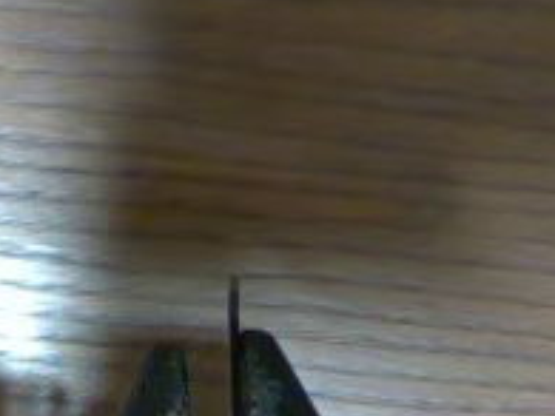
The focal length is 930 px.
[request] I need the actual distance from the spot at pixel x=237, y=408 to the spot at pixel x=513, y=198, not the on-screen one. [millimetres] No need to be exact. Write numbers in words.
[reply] fifty-five millimetres
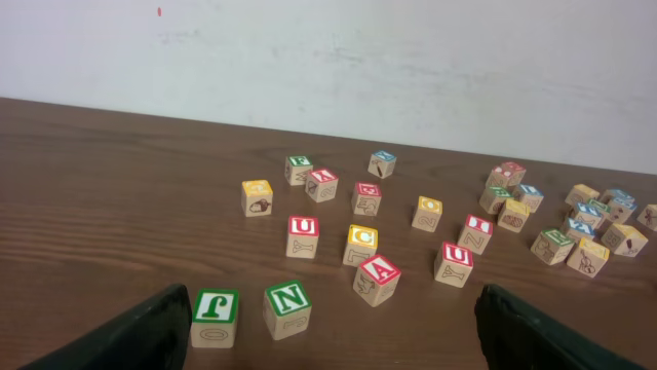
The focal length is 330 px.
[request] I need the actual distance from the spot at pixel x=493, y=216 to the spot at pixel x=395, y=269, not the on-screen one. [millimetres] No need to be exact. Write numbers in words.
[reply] two hundred forty millimetres
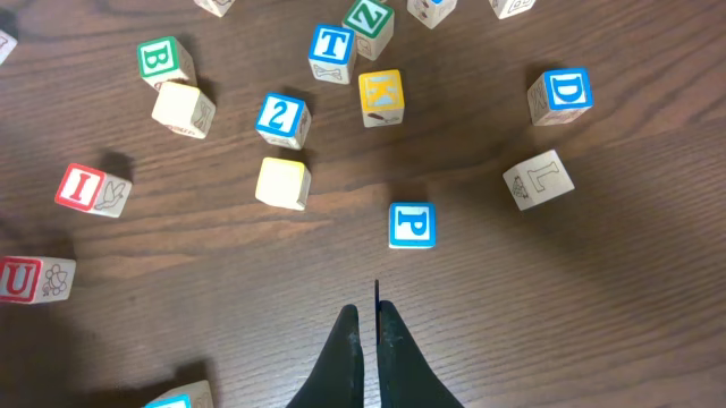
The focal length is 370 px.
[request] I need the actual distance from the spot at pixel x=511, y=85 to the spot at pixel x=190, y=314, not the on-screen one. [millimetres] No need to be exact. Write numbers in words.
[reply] three hundred five millimetres
